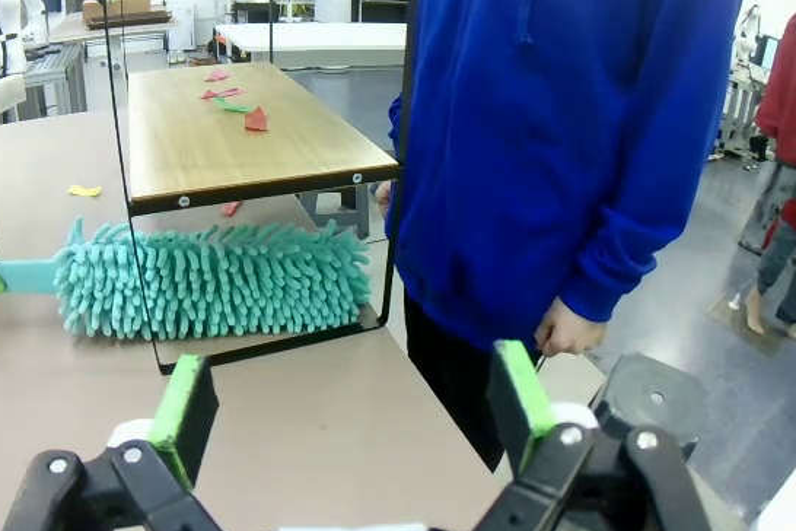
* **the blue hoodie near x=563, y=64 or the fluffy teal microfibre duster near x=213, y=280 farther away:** The fluffy teal microfibre duster.
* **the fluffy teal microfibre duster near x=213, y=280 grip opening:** 10.0 centimeters.
